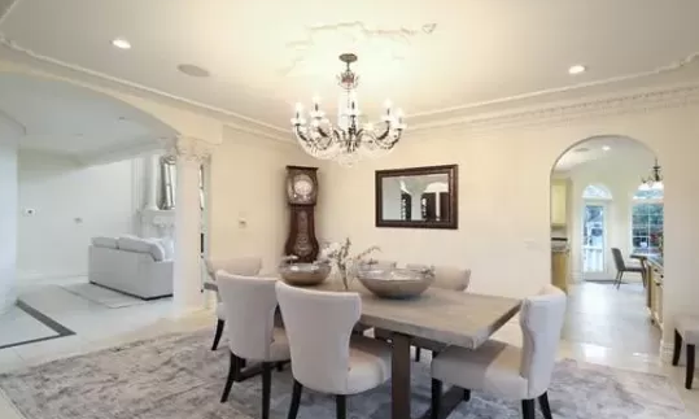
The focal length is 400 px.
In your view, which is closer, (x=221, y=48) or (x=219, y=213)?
(x=221, y=48)

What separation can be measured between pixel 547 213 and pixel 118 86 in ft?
14.7

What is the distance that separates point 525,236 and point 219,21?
3.57m

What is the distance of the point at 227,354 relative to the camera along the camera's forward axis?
3622 mm

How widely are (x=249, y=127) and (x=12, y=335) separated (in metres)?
3.45

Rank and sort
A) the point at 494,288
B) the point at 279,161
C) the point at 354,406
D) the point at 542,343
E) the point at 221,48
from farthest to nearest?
the point at 279,161 > the point at 494,288 > the point at 221,48 > the point at 354,406 > the point at 542,343

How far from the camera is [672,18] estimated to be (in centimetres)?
241

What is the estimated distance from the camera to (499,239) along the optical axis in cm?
452

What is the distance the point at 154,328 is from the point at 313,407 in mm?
2666

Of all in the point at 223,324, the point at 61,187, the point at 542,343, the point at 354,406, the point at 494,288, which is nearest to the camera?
the point at 542,343

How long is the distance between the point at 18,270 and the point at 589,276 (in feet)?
39.7

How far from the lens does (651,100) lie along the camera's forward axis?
141 inches

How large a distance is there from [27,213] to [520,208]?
9.21 meters

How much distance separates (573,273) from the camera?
8.66 metres

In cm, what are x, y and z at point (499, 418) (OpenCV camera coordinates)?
(96, 133, 238)

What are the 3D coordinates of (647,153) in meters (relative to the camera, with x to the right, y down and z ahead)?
(6.01, -1.11, 7.76)

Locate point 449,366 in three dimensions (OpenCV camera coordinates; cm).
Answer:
(57, 89, 216)

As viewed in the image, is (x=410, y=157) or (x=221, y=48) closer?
(x=221, y=48)

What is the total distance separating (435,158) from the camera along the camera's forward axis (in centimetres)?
510

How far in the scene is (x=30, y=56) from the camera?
3.33 metres

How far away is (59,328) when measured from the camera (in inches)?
177

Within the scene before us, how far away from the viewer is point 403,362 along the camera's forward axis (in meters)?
2.08

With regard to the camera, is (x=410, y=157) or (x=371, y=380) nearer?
(x=371, y=380)
